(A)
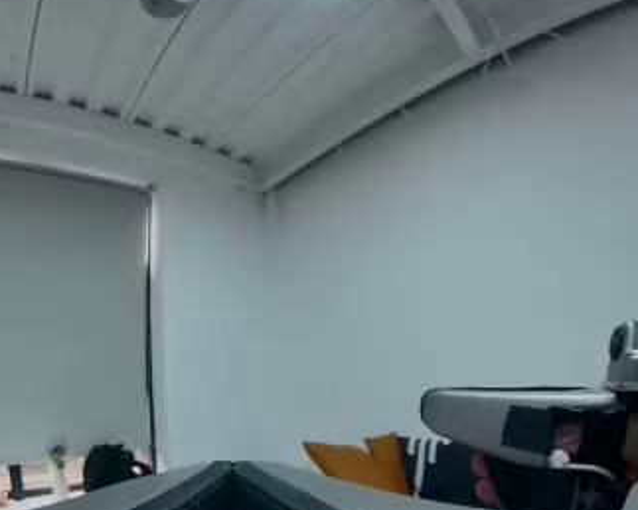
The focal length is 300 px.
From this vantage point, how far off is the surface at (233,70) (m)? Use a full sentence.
From the lens, the surface at (233,70) is about 1.72 m away.
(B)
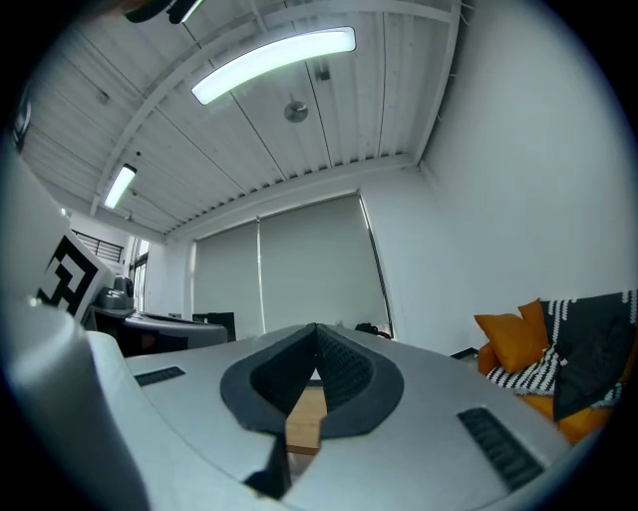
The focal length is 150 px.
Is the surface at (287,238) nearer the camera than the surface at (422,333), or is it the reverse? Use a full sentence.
The nearer to the camera, of the surface at (287,238) and the surface at (422,333), is the surface at (422,333).
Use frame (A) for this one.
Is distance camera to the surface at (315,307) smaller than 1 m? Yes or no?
No.
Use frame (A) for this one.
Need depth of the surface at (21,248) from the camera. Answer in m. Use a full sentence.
The camera is separated from the surface at (21,248) by 1.20 m.
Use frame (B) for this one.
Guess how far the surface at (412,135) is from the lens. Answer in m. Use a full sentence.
The range from the camera to the surface at (412,135) is 1.57 m.
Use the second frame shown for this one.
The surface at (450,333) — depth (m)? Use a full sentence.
The surface at (450,333) sits 1.29 m from the camera.
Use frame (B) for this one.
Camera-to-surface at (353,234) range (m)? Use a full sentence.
By my estimate, the surface at (353,234) is 2.04 m from the camera.
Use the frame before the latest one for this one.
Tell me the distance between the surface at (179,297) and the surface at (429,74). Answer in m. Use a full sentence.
The surface at (179,297) and the surface at (429,74) sit about 2.14 m from each other.
